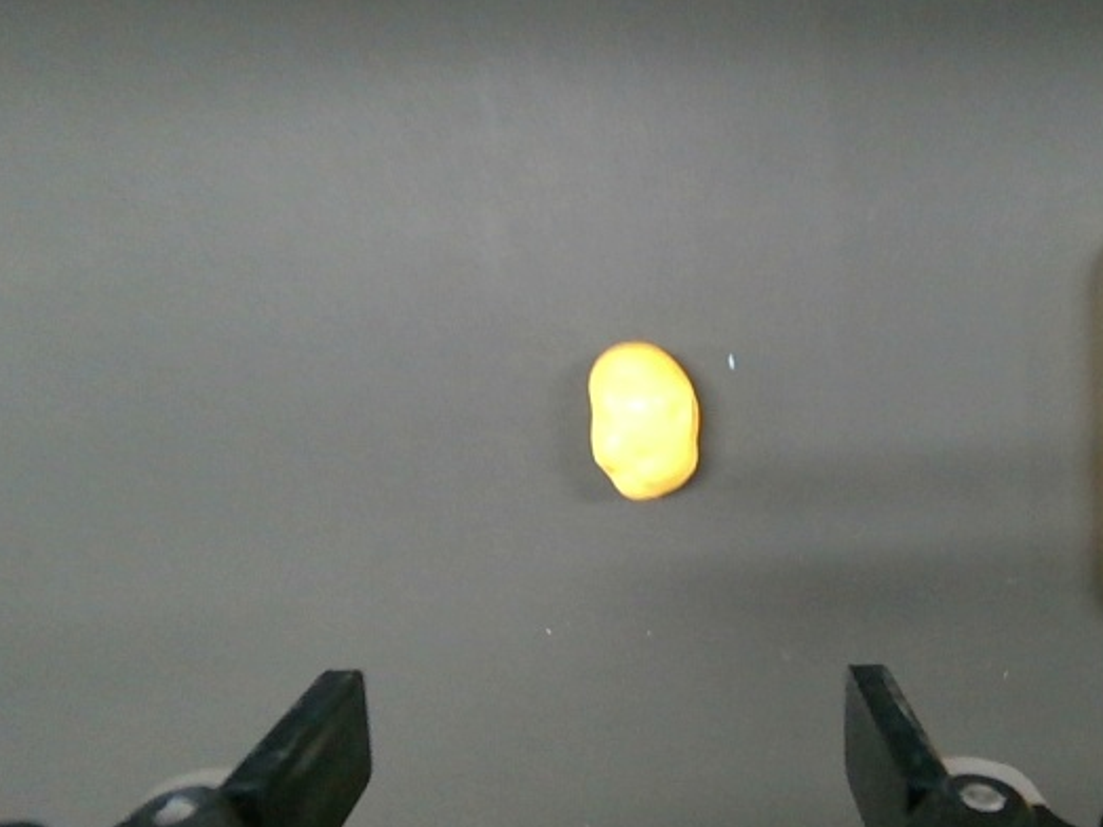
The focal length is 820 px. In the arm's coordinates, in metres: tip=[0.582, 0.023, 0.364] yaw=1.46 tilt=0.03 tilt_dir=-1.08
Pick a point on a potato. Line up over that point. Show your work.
Potato: at (644, 422)
Spot straight below the gripper: (657, 459)
Error right in the picture: about -0.008 m
Error up in the picture: about 0.022 m
Picture right, in the arm's axes = (cos(yaw), sin(yaw)) = (cos(1.46), sin(1.46)) = (0.111, 0.994)
Picture up, in the arm's axes = (-sin(yaw), cos(yaw)) = (-0.994, 0.111)
Move = error right * picture right + error up * picture up = -0.008 * (0.111, 0.994) + 0.022 * (-0.994, 0.111) = (-0.023, -0.006) m
Target = tip + move = (0.582, 0.023) + (-0.023, -0.006) = (0.559, 0.017) m
Length of the move = sqrt((-0.023)^2 + (-0.006)^2) = 0.024 m
Lined up before moving (within 0.02 m)? 0.024 >= 0.02, so no
